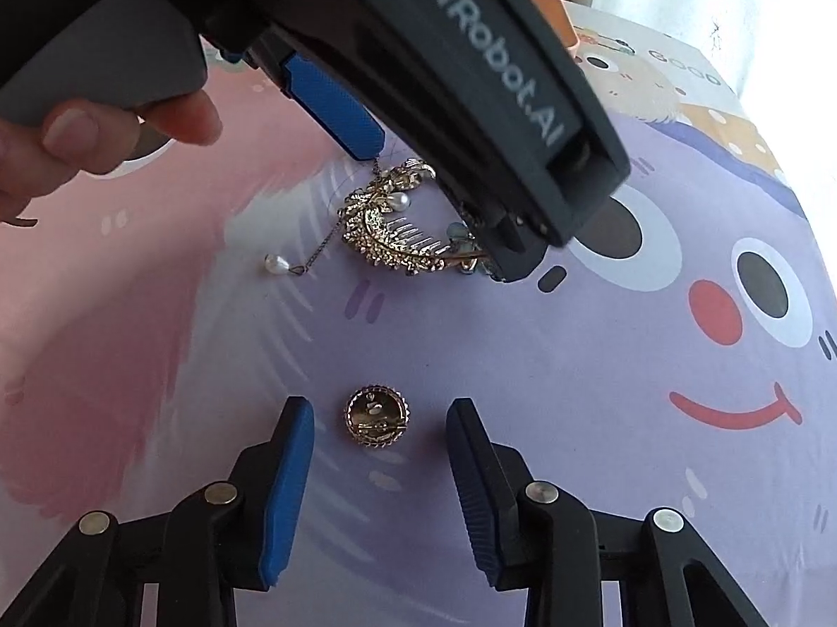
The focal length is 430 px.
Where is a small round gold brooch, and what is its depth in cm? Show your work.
Position in the image: (377, 417)
Edges: (344, 416), (408, 416)
Span in pixels = 408 - 344 = 64 px
Real span ~ 2.0 cm
Distance = focal length * real span / span in pixels = 430 * 2.0 / 64 = 13.4 cm
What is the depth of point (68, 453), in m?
0.123
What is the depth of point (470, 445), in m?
0.096
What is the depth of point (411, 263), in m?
0.158
